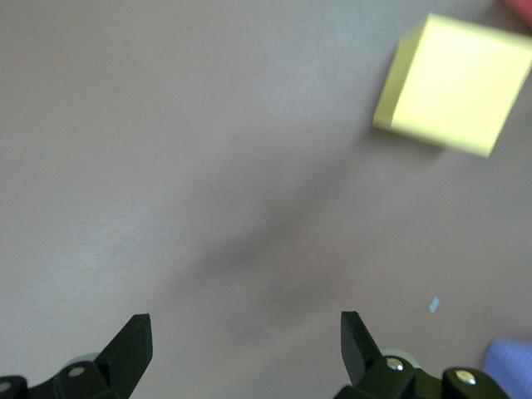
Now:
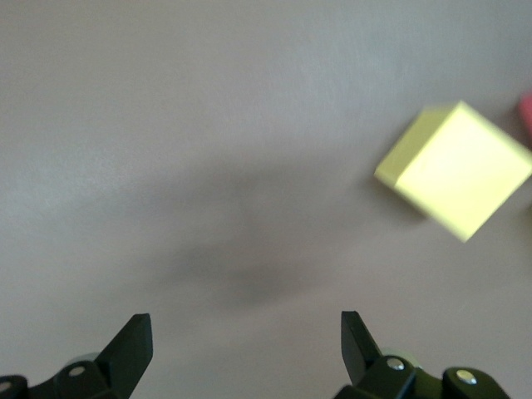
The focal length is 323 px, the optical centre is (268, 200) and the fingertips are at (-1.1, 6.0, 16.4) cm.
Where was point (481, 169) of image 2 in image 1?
[476, 74]
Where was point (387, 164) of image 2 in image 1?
[381, 107]
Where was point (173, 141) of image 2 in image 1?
[171, 163]
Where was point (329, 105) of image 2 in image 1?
[304, 73]
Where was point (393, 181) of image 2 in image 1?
[389, 122]
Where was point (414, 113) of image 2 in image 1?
[392, 47]
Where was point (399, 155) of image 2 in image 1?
[388, 94]
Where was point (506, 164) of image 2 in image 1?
[502, 57]
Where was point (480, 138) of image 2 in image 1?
[461, 43]
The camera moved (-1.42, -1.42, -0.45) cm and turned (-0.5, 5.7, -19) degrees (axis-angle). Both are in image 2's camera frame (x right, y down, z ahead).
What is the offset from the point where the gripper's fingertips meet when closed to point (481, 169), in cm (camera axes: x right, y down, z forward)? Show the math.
Same point in image 1: (476, 74)
Lens distortion: small
Corrected for the turn = (476, 74) rotated by (0.5, -5.7, 19) degrees = (462, 144)
Disparity in y = 144 - 169 = -25 px
Pixels from centre = 144 - 200 = -56 px
Depth = (focal length * move down - pixels from centre * move ahead) / disparity = (323 * (-1.42) - (-56) * (-0.45)) / (-25) = (-458.66 - 25.2) / (-25) = -483.86 / (-25) = 19.4 cm
Right of the camera: about 13.0 cm
Down from the camera: about -1.9 cm
From the fingertips = (right, down, depth) - fingertips = (13.0, -1.9, 19.4) - (-1.1, 6.0, 16.4) = (14.1, -7.9, 3.0) cm
Between the fingers? no
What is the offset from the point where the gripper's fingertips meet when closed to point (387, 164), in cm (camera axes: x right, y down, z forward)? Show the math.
Same point in image 1: (381, 107)
Lens distortion: small
Corrected for the turn = (381, 107) rotated by (0.5, -5.7, 19) degrees = (370, 143)
Disparity in y = 143 - 164 = -21 px
Pixels from centre = 143 - 200 = -57 px
Depth = (focal length * move down - pixels from centre * move ahead) / disparity = (323 * (-1.42) - (-57) * (-0.45)) / (-21) = (-458.66 - 25.65) / (-21) = -484.31 / (-21) = 23.1 cm
Right of the camera = (x - centre x) * depth / focal length = (387 - 268) * 23.1 / 323 = 8.5 cm
Down from the camera = (y - centre y) * depth / focal length = (164 - 200) * 23.1 / 323 = -2.6 cm
From the fingertips = (right, down, depth) - fingertips = (8.5, -2.6, 23.1) - (-1.1, 6.0, 16.4) = (9.6, -8.6, 6.7) cm
Between the fingers? no
